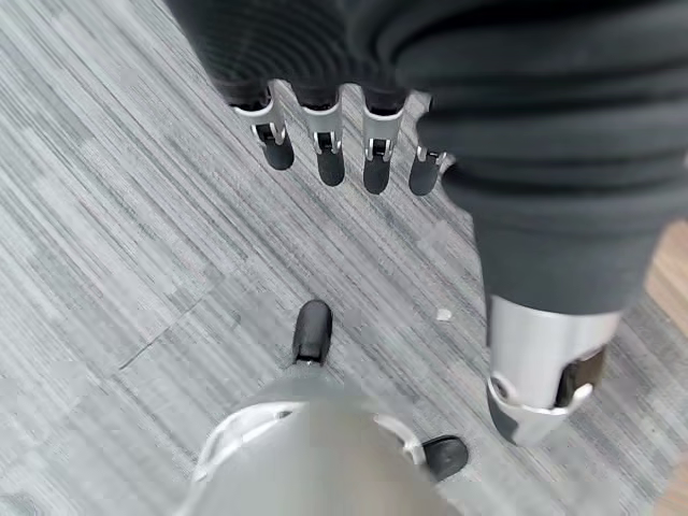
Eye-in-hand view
How far is the spot at pixel 356,335 from where the picture was taken? Give it in millimetres. Number only.
Answer:
638
Is the spot at pixel 349,356 nearer the camera than the spot at pixel 247,65 is?
Answer:
no
Checking: how far is the spot at pixel 301,472 from my camera right now? Give it in millimetres. Number only.
Answer:
145
Estimate the distance that separates the spot at pixel 63,301 and the spot at pixel 224,487. Give it in millimetres. Number only.
Answer:
660
Find the depth of the spot at pixel 63,301. Give it in millimetres. Number only.
Answer:
621
What's the 3D distance the spot at pixel 255,108 to the spot at pixel 301,472? Give it in millimetres. Number only.
Answer:
150
